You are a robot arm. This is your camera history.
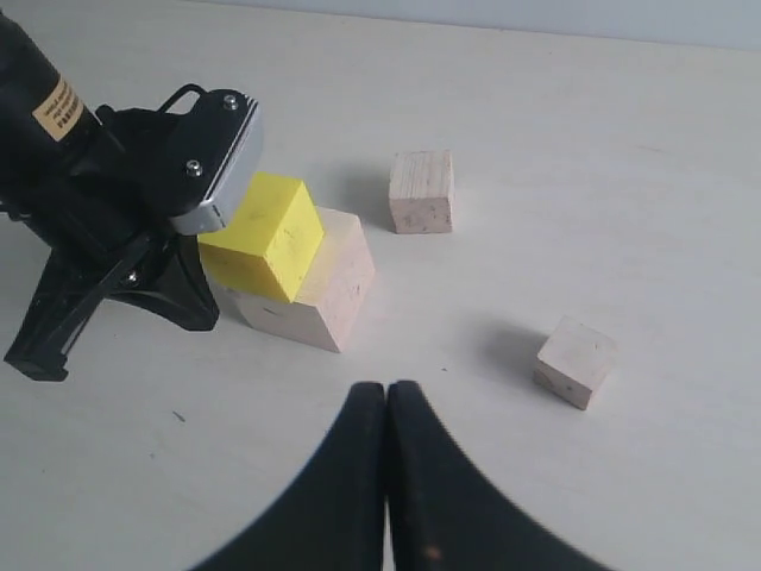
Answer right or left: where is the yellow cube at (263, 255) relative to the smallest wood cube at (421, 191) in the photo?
left
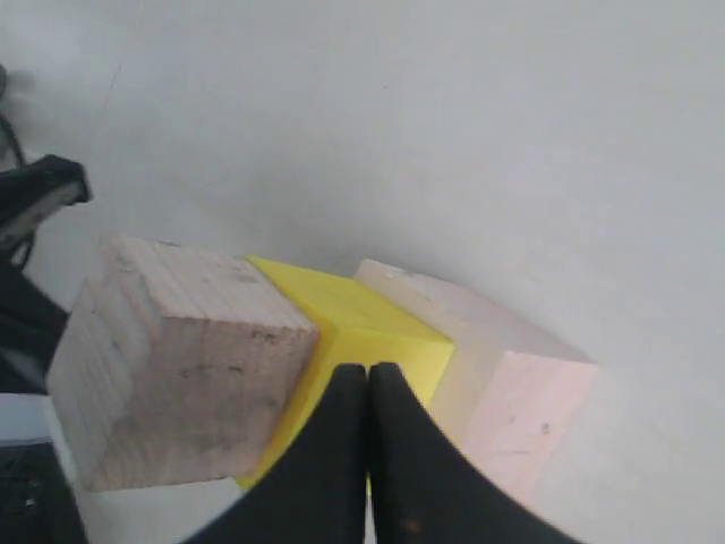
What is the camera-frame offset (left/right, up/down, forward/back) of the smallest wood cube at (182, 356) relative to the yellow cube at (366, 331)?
4 cm to the left; 0 cm down; 3 cm back
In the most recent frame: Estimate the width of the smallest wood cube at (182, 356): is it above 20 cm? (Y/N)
N
